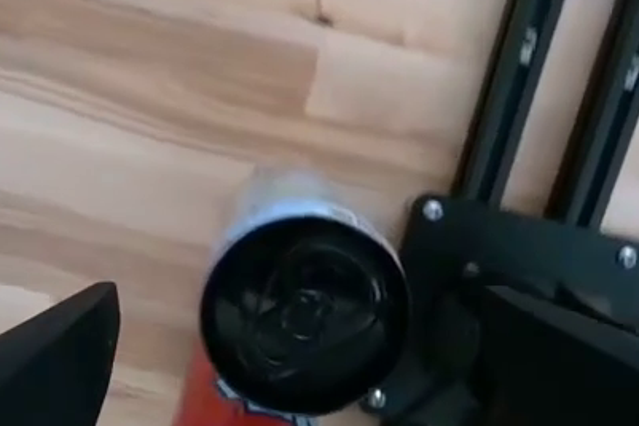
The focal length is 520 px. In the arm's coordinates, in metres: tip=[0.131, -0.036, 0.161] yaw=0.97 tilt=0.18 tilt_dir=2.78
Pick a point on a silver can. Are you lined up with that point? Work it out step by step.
Silver can: pixel (303, 311)
Spot straight below the gripper: (309, 273)
Error right in the picture ≈ -0.001 m
Error up in the picture ≈ -0.011 m
Picture right, in the arm's axes = (cos(yaw), sin(yaw)) = (cos(0.97), sin(0.97)) = (0.565, 0.825)
Picture up, in the arm's axes = (-sin(yaw), cos(yaw)) = (-0.825, 0.565)
Move = error right × picture right + error up × picture up = -0.001 × (0.565, 0.825) + (-0.011) × (-0.825, 0.565) = (0.009, -0.007) m
Goal = tip + move = (0.131, -0.036) + (0.009, -0.007) = (0.140, -0.043) m
Distance to move = √(0.009² + (-0.007)²) = 0.011 m
Lined up (within 0.02 m)? 0.011 < 0.02, so yes
